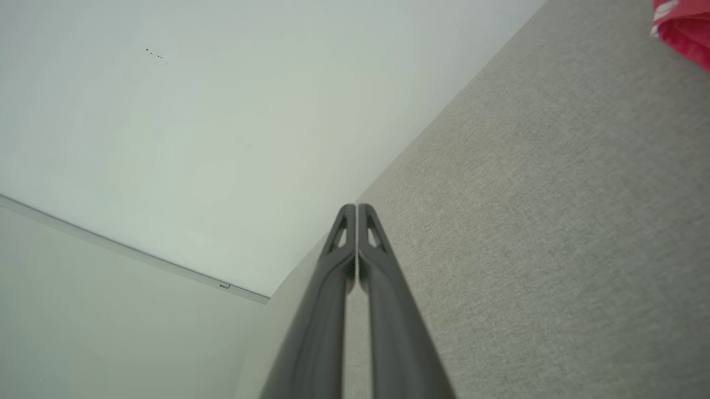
A string stretched from the spot at <278, 59> to the spot at <100, 176> would measure 66.1 cm.
Comparing the spot at <628, 167> and the spot at <459, 279>, the smaller distance from the camera belongs to the spot at <628, 167>.
The range from the camera to the spot at <258, 291> is 110.1 cm.
Seen from the camera, the spot at <278, 59> lies at a depth of 56.7 cm.
Taking depth into account, the spot at <459, 279> and the spot at <628, 167> are 13.4 cm apart.
The camera depth at the spot at <100, 176> is 77.2 cm.
